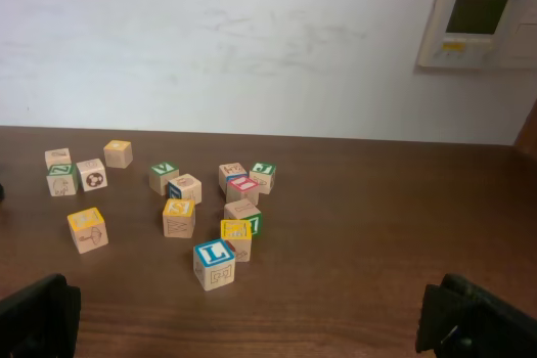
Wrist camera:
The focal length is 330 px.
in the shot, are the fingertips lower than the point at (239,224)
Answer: yes
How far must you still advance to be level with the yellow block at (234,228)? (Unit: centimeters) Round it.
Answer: 21
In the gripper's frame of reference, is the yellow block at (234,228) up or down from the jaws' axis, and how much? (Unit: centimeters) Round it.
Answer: down by 12
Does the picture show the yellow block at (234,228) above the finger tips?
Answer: yes
